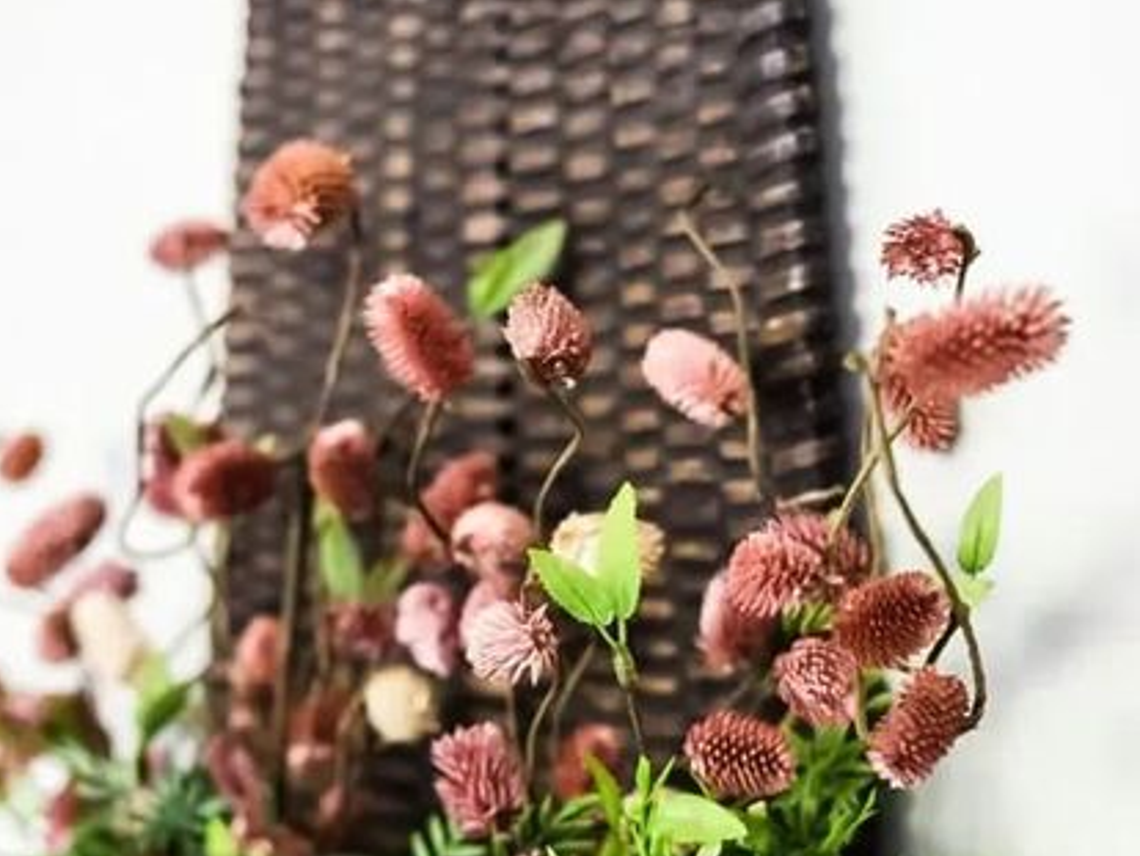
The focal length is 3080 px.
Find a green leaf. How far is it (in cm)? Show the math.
Location: (620, 554)
Endpoints: (620, 485), (620, 620)
Apparent size = 620 - 485 = 135 px
Physical size ≈ 4.0 cm
Depth = focal length * physical size / apparent size = 3080 * 4.0 / 135 = 91.3 cm
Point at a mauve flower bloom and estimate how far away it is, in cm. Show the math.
Location: (978, 342)
Endpoints: (896, 370), (1067, 315)
Apparent size = sqrt((1067 - 896)^2 + (370 - 315)^2) = 180 px
Physical size ≈ 5.2 cm
Depth = focal length * physical size / apparent size = 3080 * 5.2 / 180 = 89.0 cm
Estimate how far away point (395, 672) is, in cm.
110.8
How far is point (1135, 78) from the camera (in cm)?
96.7
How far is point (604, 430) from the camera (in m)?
1.095
